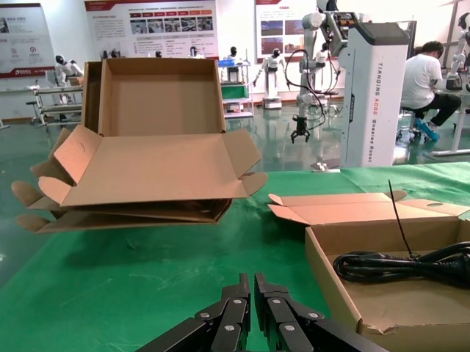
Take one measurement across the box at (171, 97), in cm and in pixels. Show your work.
Actual size: about 24.4 cm
Edge pixels: (100, 97), (221, 97)
Apparent size = 221 - 100 = 121 px
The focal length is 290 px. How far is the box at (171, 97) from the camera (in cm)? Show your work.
Distance from the camera = focal length * actual size / apparent size = 290 * 24.4 / 121 = 58.5 cm
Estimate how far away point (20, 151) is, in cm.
381.0
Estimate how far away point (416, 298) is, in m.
0.33
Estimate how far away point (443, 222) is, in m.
0.40
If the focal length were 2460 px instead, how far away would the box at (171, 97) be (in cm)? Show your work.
Distance from the camera = focal length * actual size / apparent size = 2460 * 24.4 / 121 = 496.1 cm
